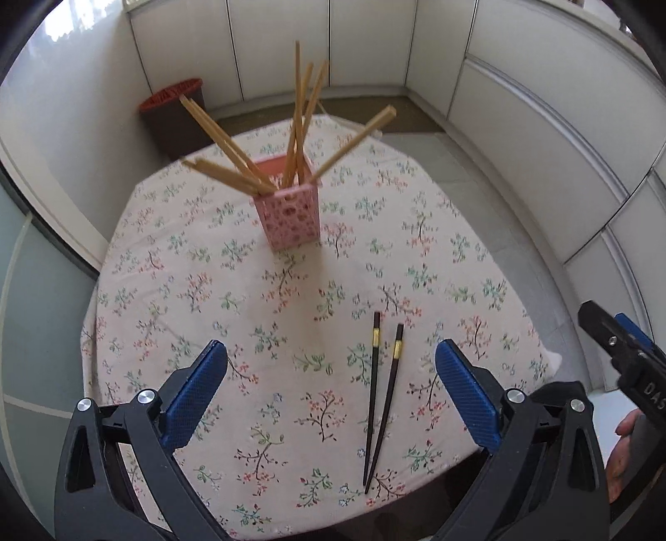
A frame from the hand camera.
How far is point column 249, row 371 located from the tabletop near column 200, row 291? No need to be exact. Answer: Around 125 mm.
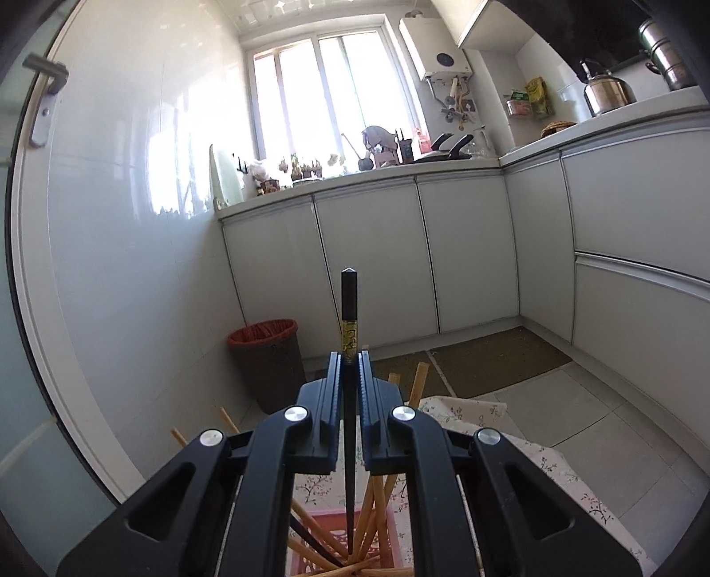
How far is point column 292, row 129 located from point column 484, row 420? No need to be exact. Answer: Around 1830 mm.
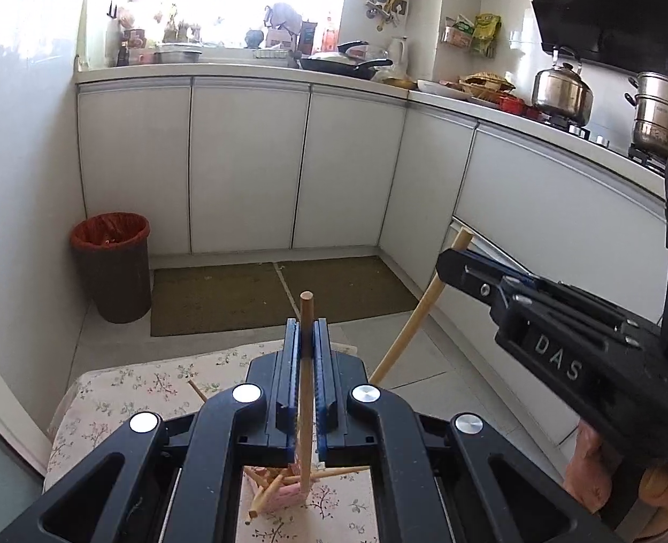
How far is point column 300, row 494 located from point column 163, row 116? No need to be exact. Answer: Around 1053 mm.
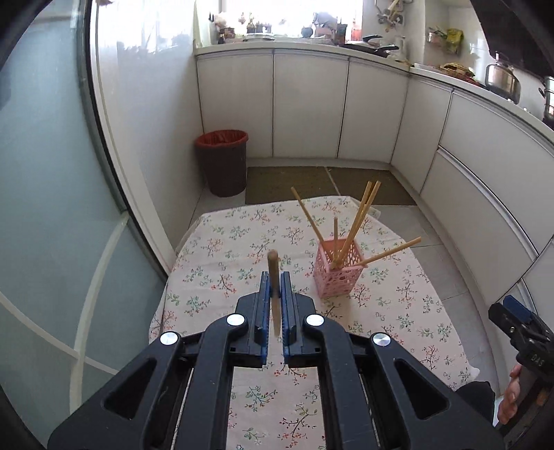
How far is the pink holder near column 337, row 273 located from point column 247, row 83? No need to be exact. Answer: Around 1035 mm.
